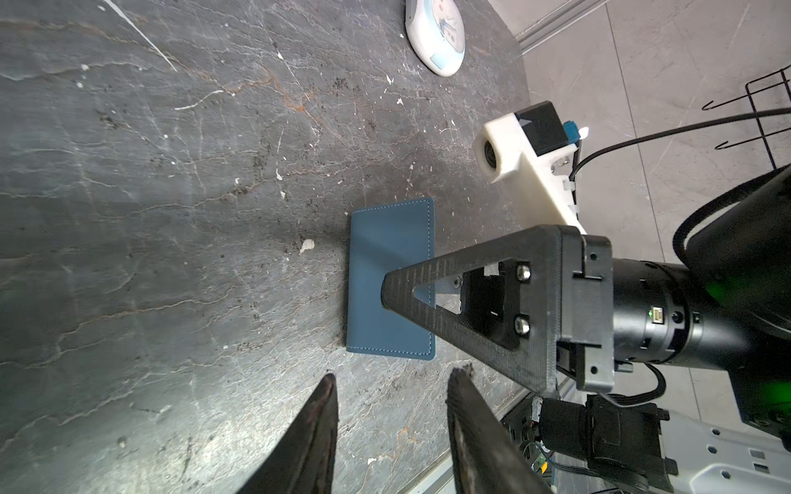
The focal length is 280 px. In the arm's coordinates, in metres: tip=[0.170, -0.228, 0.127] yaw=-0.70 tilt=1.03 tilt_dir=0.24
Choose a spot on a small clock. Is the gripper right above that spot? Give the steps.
Small clock: pixel (435, 28)
Going straight down, the gripper lands at: (263, 364)
Error right in the image: about 0.136 m
Error up in the image: about 0.337 m
Image right, in the arm's axes = (cos(yaw), sin(yaw)) = (cos(-0.70), sin(-0.70)) = (0.765, -0.644)
Image up, in the arm's axes = (-sin(yaw), cos(yaw)) = (0.644, 0.765)
Move = error right * image right + error up * image up = 0.136 * (0.765, -0.644) + 0.337 * (0.644, 0.765) = (0.321, 0.170) m
Goal = tip + move = (0.170, -0.228) + (0.321, 0.170) = (0.491, -0.058) m
Distance to move = sqrt(0.321^2 + 0.170^2) = 0.363 m
Lined up (within 0.02 m)? 0.363 >= 0.02, so no
